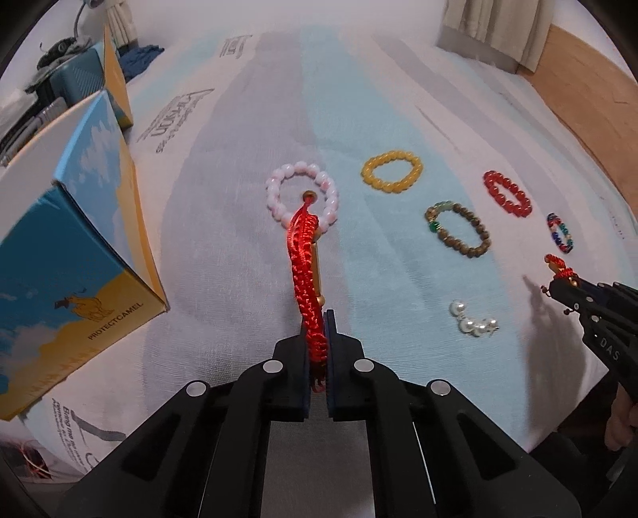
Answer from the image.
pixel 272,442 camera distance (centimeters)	11.2
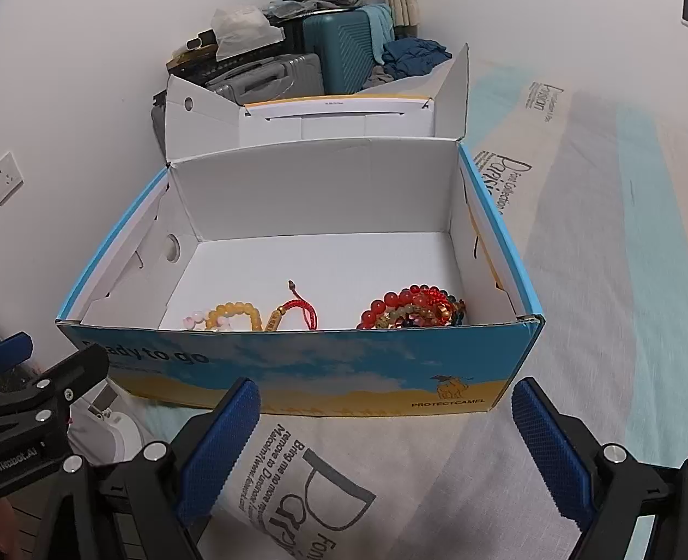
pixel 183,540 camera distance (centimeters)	4.3
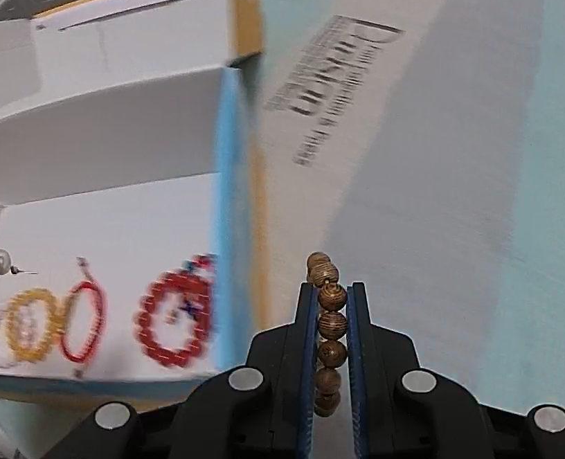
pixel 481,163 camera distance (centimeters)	36.2
